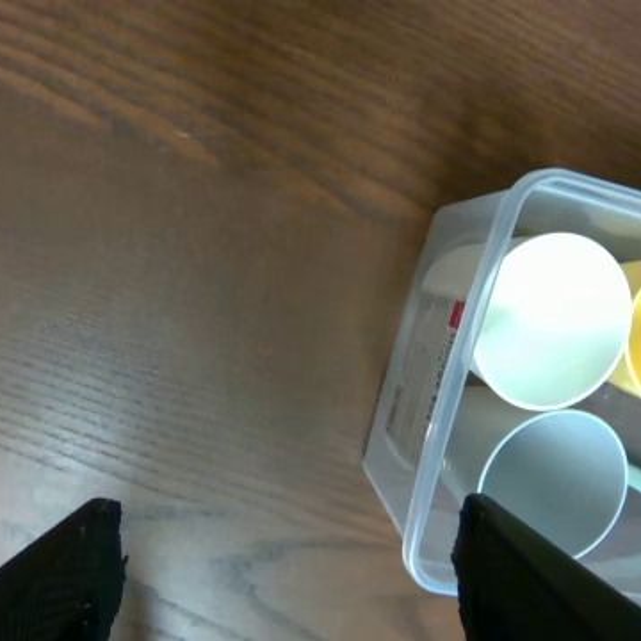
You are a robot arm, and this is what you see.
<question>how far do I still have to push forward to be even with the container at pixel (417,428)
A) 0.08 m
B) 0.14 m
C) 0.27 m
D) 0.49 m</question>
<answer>B</answer>
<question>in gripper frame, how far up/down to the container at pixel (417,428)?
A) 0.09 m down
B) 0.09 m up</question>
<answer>A</answer>
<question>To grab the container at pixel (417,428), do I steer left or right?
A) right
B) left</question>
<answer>A</answer>
